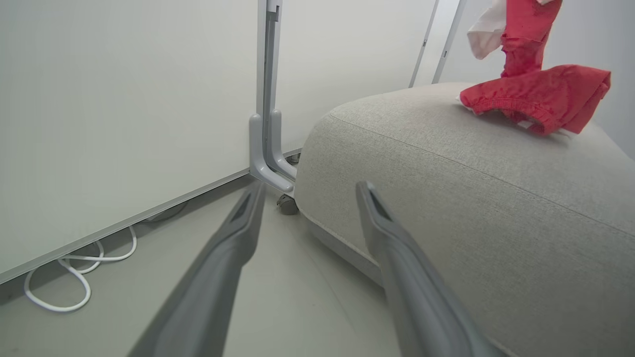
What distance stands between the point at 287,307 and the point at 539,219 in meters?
0.425

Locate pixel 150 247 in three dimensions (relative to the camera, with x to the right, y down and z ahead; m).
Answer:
(-0.378, 0.173, 0.537)

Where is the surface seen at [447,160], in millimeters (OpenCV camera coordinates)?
(179, -15, 331)

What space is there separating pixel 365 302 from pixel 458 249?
254 millimetres

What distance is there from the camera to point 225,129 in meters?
0.609

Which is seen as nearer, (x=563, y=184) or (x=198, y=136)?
(x=563, y=184)

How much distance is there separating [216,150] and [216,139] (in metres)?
0.031

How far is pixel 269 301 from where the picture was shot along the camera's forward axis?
0.472m

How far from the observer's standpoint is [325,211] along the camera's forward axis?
0.476m

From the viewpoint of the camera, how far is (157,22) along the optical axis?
0.403m

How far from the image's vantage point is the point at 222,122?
594mm

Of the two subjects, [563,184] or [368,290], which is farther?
[368,290]

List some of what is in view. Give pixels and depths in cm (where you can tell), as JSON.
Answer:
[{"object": "looped white cable", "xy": [74, 277]}, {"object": "grey partition post", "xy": [268, 98], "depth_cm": 68.2}]

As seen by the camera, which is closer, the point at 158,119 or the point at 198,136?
the point at 158,119

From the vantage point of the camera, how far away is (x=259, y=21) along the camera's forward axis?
22.03 inches

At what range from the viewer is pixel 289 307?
1.532ft

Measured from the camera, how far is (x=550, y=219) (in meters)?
0.264

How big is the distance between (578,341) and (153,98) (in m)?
0.726
